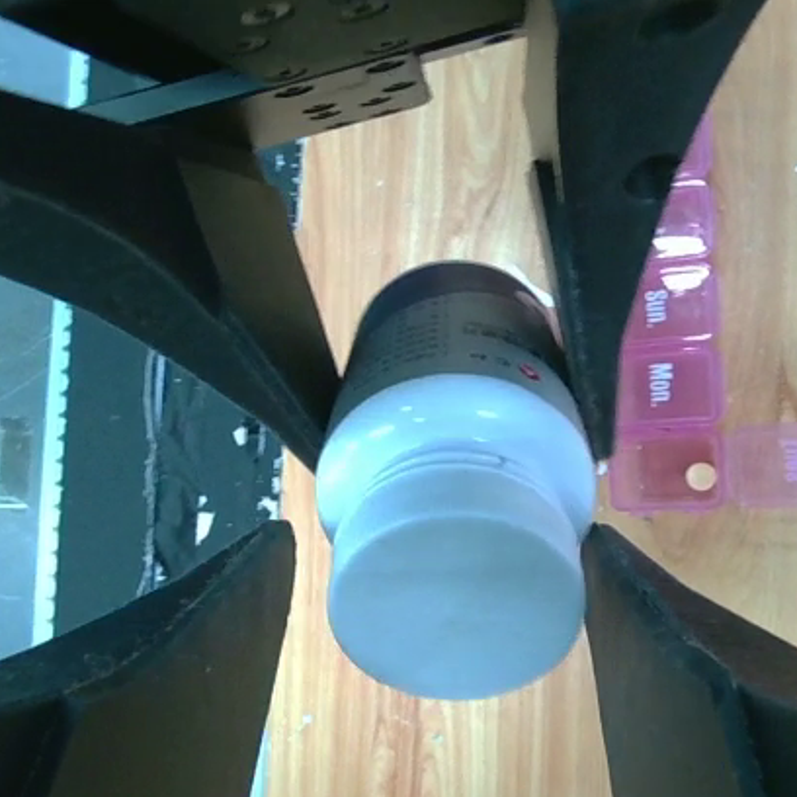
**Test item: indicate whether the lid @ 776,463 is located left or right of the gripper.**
right

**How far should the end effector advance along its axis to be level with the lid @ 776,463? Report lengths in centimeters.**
7.6 cm

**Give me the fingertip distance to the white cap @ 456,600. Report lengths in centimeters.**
3.9 cm

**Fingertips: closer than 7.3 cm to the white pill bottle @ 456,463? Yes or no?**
yes

